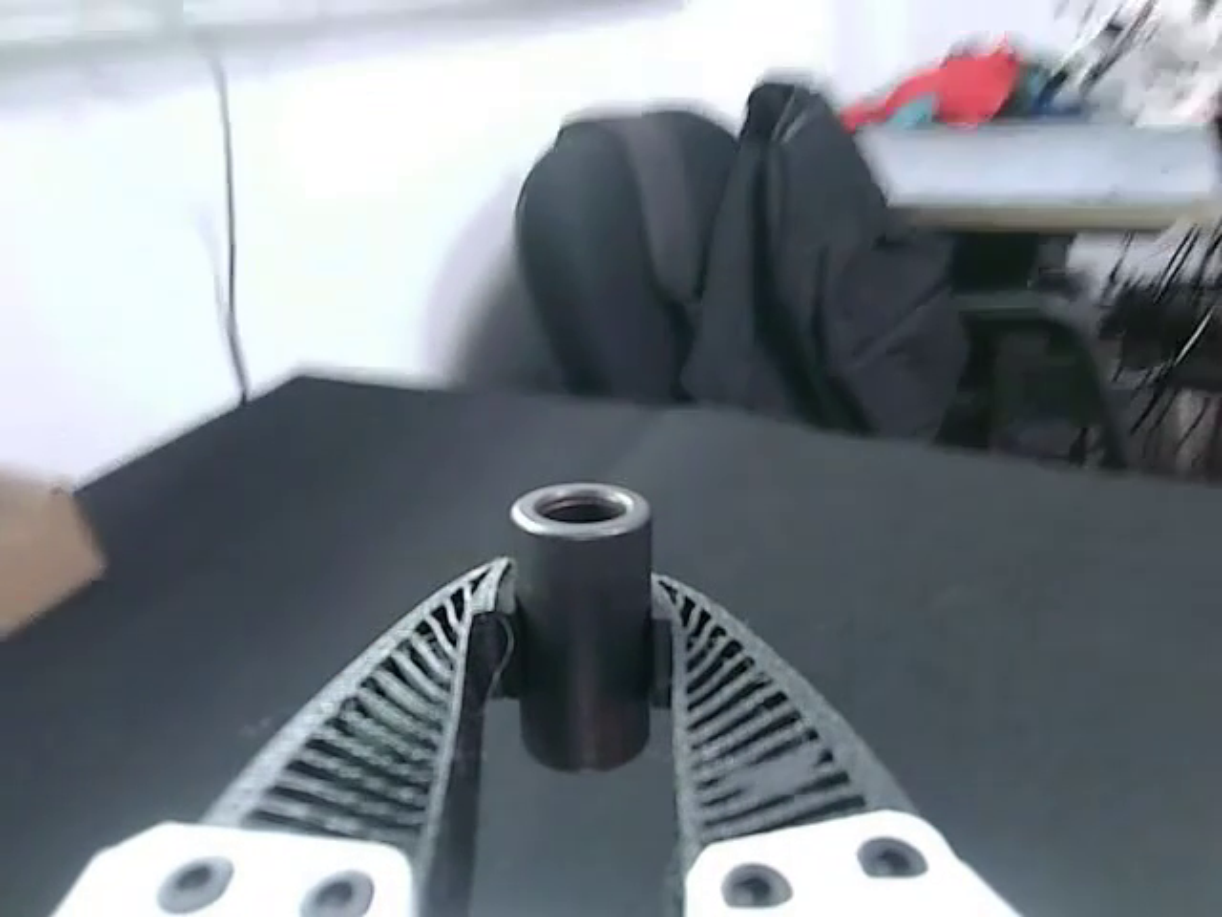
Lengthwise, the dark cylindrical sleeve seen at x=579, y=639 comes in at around 4.1 centimetres.
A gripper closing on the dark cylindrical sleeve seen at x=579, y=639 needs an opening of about 2.0 centimetres.
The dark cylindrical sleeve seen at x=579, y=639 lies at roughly 12.0 centimetres from the camera.
